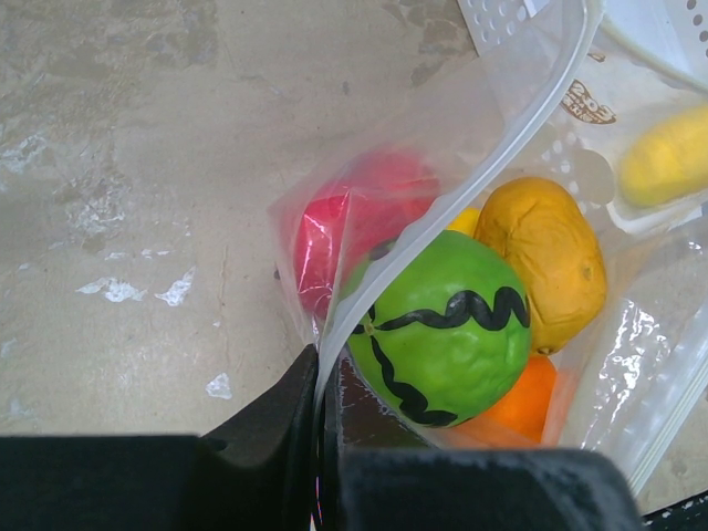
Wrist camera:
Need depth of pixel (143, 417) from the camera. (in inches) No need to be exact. 12
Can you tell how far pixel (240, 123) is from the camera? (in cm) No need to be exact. 34
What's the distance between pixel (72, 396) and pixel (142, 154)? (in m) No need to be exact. 0.17
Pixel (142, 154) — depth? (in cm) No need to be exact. 33
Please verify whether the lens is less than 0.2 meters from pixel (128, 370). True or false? False
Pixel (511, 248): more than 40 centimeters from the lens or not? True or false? False
